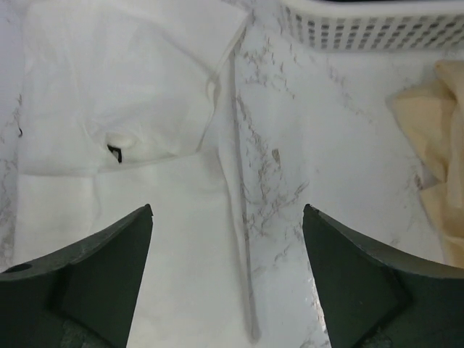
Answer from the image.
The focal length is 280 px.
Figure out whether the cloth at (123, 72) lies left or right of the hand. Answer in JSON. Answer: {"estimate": "left"}
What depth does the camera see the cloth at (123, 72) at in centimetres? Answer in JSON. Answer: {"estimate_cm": 31.8}
